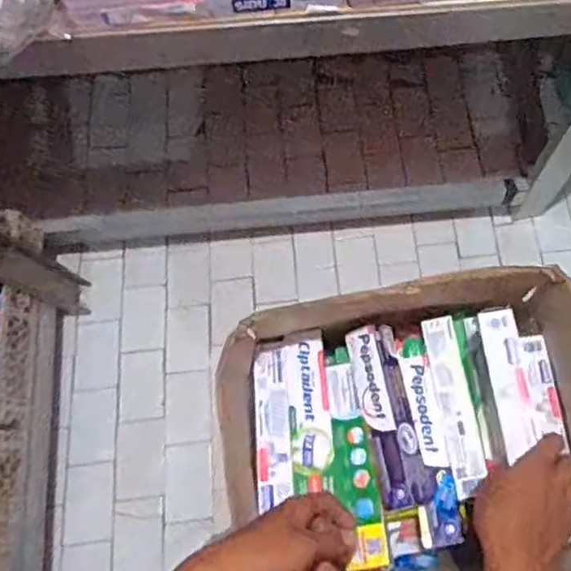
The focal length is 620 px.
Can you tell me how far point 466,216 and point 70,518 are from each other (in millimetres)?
1050

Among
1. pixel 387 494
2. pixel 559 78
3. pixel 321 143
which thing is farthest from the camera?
pixel 321 143

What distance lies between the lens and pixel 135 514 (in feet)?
4.443

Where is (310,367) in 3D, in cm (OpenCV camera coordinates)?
(3.5, 9.2, 74.8)

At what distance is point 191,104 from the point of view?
5.148 ft

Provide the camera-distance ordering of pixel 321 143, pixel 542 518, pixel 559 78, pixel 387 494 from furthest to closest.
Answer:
pixel 321 143, pixel 559 78, pixel 387 494, pixel 542 518

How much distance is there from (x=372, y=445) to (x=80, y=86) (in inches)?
47.53

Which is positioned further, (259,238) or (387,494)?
(259,238)

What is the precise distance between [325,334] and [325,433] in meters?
0.121

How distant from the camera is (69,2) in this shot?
0.704m

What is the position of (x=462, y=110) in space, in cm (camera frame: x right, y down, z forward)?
(44.7, -43.8, 146.8)

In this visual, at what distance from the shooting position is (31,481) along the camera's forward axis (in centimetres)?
124.7

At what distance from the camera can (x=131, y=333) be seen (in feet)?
4.796

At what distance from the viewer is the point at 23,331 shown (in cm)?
127.2

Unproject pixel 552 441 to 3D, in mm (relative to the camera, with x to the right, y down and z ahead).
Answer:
(261, 149, 595)

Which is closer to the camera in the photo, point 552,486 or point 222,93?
point 552,486

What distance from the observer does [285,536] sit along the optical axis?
537mm

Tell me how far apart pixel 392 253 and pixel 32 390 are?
800 millimetres

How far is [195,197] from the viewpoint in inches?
61.19

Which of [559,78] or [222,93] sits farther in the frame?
[222,93]

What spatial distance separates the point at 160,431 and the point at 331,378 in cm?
69.9

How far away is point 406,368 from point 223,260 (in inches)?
31.97

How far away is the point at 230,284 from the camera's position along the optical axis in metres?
1.477
